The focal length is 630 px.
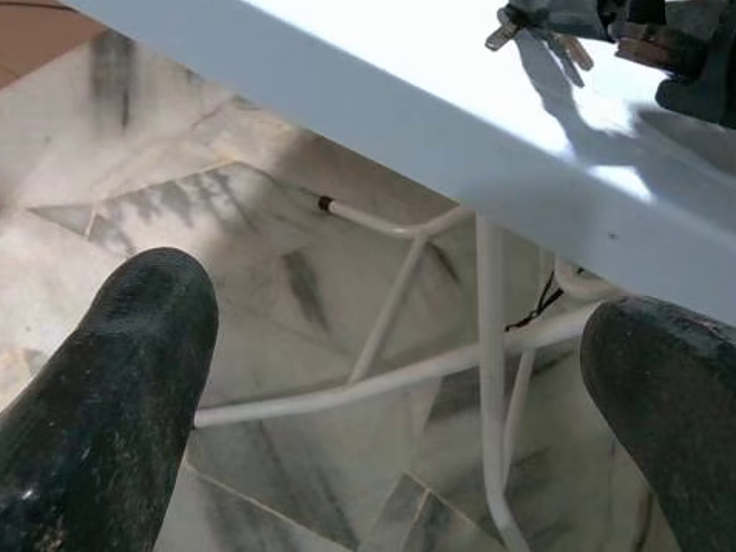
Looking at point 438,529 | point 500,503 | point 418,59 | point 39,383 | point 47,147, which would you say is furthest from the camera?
point 47,147

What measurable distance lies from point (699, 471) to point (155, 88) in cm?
123.5

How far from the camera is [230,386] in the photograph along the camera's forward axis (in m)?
0.860

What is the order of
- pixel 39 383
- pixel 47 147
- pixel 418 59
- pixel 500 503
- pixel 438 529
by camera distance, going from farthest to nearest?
pixel 47 147
pixel 438 529
pixel 500 503
pixel 418 59
pixel 39 383

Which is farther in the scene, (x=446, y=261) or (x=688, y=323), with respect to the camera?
(x=446, y=261)

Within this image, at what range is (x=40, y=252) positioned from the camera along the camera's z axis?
0.897m

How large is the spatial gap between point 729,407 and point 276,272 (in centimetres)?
93.6

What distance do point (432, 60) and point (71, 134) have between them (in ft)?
3.230

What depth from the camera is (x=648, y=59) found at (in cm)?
18.4

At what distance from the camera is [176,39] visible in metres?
0.231

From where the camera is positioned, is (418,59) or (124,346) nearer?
(124,346)

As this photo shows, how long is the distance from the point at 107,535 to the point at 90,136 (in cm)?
111.4

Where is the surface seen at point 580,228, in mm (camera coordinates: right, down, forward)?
(74, -17, 220)

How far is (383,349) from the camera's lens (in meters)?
0.952

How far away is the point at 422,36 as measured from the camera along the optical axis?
228mm

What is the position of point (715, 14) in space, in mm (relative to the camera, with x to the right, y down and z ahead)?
(97, -73, 175)

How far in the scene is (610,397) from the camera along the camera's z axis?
0.313ft

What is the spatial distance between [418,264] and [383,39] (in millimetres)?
854

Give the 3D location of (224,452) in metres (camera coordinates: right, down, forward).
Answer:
(-0.187, 0.229, 0.813)

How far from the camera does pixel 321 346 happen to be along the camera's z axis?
0.931m

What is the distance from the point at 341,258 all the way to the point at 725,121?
86.6 centimetres

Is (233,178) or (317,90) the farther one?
(233,178)

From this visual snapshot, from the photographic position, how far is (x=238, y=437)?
0.829m
